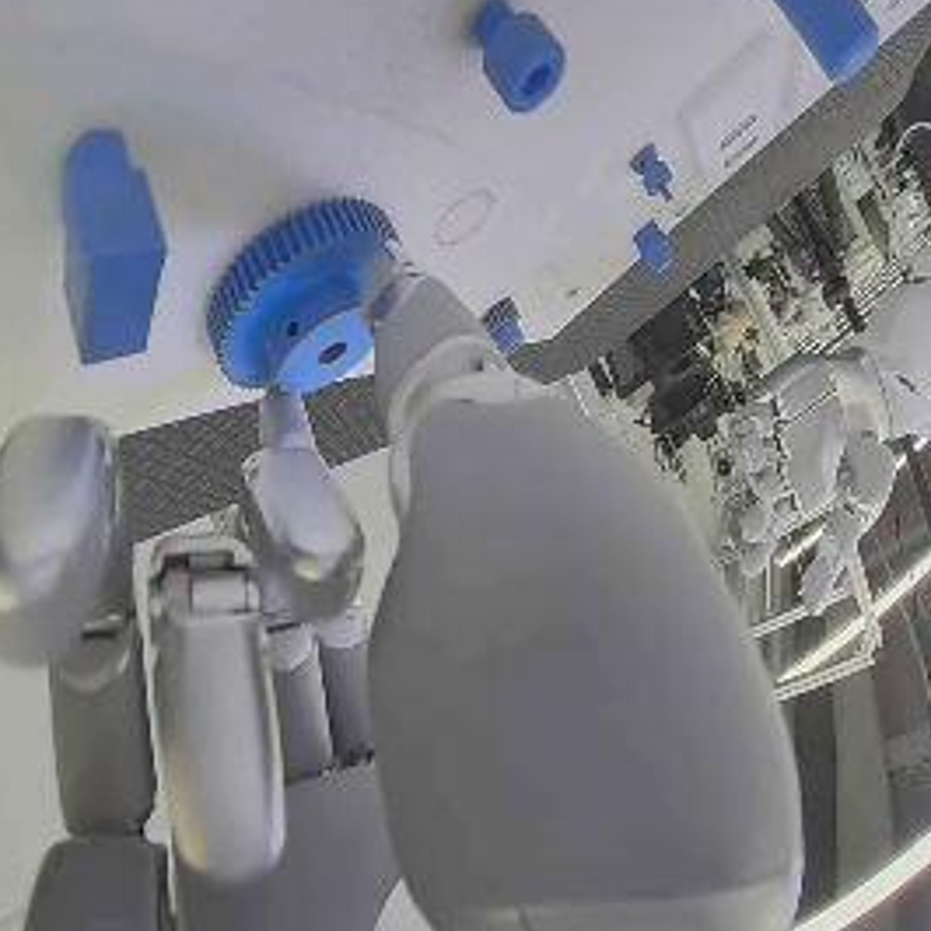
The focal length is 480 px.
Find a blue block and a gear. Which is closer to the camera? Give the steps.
Blue block: at (113, 243), depth ≈ 5.4 cm
Gear: at (309, 302), depth ≈ 11.6 cm
Compare the depths: 5.4 < 11.6
Answer: blue block
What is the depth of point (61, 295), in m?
0.083
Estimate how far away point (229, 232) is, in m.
0.099
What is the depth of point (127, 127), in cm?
6.2
